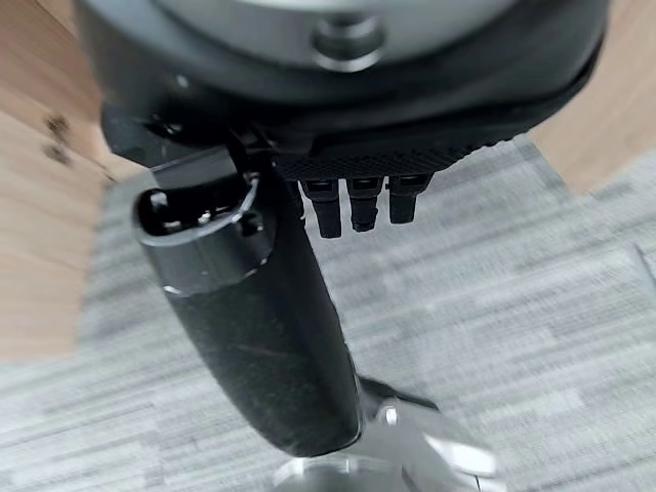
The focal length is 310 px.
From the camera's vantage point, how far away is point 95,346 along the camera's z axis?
2.176ft

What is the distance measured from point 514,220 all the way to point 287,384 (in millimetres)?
606

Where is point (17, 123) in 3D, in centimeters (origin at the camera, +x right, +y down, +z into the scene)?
(-52.9, -22.8, 52.6)

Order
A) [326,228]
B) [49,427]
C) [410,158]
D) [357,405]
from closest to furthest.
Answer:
[410,158] < [357,405] < [326,228] < [49,427]

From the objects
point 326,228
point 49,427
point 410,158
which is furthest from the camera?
point 49,427

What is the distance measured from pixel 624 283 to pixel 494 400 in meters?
0.290

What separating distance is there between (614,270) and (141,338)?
2.986 ft

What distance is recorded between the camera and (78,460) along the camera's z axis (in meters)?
0.647

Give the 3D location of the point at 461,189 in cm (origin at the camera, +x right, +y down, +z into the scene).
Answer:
(26.1, -13.0, 59.8)

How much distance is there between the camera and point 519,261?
550 mm

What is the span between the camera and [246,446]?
57.1cm

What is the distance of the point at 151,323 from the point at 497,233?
72.8 cm

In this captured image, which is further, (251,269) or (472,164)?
(472,164)

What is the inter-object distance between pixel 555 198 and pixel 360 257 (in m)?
0.363

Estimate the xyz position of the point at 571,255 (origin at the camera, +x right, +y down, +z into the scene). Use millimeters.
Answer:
(423, -1, 535)

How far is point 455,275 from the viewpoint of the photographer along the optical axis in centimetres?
56.7

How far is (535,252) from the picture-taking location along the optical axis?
548mm

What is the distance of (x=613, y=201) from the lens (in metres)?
0.537

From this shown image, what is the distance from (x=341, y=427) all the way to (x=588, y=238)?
0.631 metres

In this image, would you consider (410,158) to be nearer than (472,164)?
Yes

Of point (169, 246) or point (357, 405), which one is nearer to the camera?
point (169, 246)

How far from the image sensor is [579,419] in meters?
0.489

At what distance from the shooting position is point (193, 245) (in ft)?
0.199
